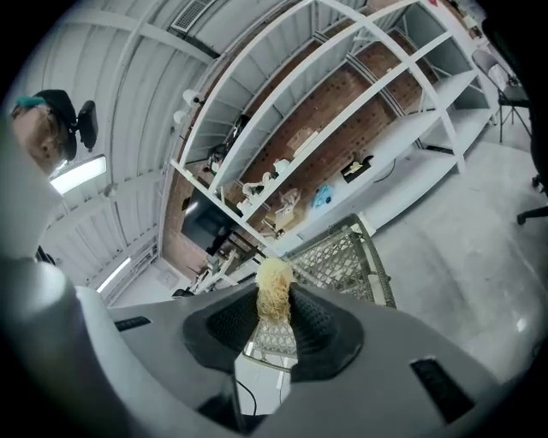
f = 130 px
Comparing how far pixel [335, 108] and pixel [372, 232] are from the camera, the nearer is pixel [372, 232].
Comparing how far pixel [339, 165] and pixel [161, 230] are from the camera, the nearer is pixel [339, 165].
Comparing how far pixel [262, 229] and pixel [350, 181] are from the camera, the nearer is pixel [350, 181].
The depth at pixel [237, 140] is 0.824 m.
